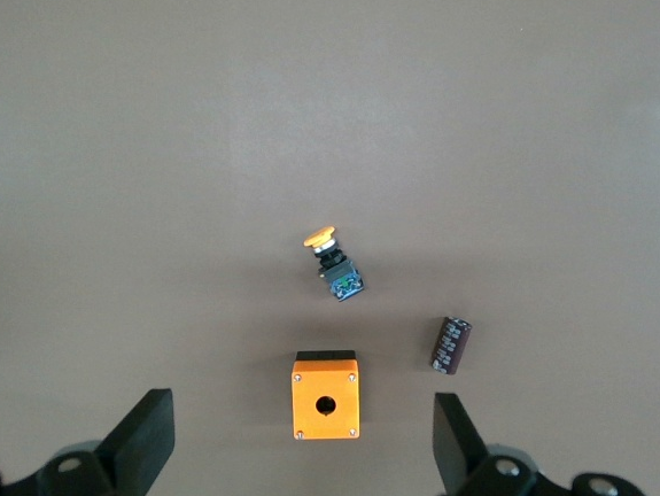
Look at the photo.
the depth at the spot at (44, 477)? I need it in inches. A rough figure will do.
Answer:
4 inches
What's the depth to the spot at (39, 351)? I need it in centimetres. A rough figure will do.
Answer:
54 centimetres
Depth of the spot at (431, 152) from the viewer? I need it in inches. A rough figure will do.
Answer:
20 inches
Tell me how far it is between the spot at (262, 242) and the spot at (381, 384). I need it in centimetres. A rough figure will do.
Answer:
22 centimetres
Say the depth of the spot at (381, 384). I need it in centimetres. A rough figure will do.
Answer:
54 centimetres
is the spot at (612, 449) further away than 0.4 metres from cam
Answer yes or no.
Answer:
Yes
